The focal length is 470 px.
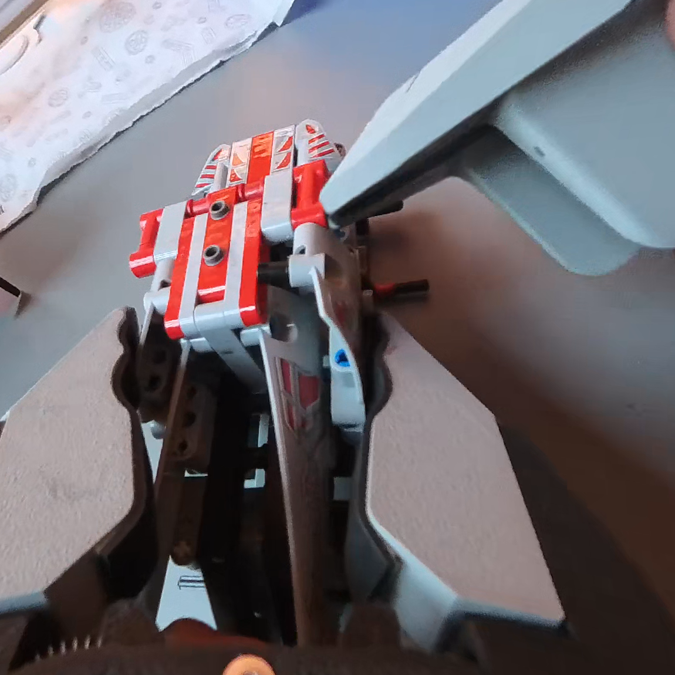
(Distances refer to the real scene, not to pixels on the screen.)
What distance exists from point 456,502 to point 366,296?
73 mm

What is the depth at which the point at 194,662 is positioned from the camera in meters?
0.048

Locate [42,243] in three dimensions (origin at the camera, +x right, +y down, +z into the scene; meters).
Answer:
(-0.195, -0.061, 0.284)

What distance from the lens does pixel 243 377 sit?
12.2 centimetres

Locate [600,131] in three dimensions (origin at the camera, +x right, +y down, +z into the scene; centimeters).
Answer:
(4.9, -4.0, 10.5)

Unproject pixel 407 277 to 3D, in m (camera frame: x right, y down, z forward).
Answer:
(0.027, -0.025, 0.214)

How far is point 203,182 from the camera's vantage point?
15.0 cm

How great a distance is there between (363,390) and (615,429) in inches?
4.06

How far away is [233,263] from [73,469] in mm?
62

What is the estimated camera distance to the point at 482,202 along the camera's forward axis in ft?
0.736

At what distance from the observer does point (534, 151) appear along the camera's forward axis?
0.108 metres

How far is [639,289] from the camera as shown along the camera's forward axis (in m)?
0.192

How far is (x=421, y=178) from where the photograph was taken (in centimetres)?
12.8

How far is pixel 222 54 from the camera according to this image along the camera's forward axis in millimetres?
323

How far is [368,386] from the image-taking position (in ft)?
0.370
